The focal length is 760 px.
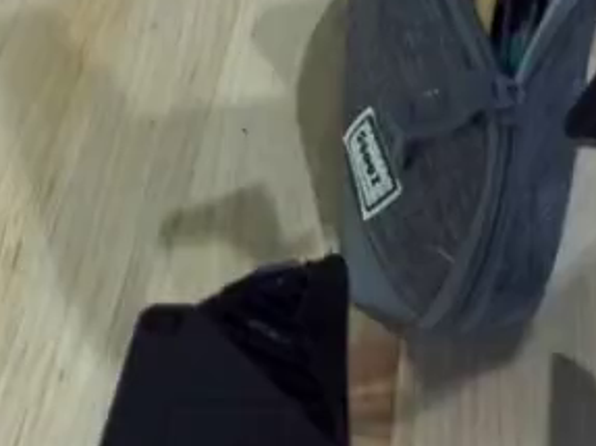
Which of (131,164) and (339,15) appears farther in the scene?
(339,15)

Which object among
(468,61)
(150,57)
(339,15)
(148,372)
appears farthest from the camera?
(339,15)

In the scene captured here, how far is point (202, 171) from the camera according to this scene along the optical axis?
0.309 metres

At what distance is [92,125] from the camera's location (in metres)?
0.315

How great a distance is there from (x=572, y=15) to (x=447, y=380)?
0.136 m

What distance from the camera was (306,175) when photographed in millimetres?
313

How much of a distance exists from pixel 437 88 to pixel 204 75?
128mm

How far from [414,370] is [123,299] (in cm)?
11.0

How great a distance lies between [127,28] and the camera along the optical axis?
340 mm

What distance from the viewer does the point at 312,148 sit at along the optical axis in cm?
31.9

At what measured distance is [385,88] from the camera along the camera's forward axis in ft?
0.859

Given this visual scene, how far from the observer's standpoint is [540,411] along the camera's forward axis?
274mm

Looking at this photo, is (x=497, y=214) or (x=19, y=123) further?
(x=19, y=123)

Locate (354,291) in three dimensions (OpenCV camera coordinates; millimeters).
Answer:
(21, 26, 283)

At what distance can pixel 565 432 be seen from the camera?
271 millimetres

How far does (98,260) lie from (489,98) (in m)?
0.155

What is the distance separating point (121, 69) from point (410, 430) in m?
0.191

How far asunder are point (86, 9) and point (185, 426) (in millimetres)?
270

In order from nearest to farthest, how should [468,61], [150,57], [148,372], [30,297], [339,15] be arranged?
[148,372] → [468,61] → [30,297] → [150,57] → [339,15]

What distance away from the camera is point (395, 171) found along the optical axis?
25.7 cm

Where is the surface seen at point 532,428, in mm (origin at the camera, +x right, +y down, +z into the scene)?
(86, 75, 271)

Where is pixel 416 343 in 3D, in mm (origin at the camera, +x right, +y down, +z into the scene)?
(45, 45, 282)

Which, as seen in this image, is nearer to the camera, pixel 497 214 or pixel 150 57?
pixel 497 214
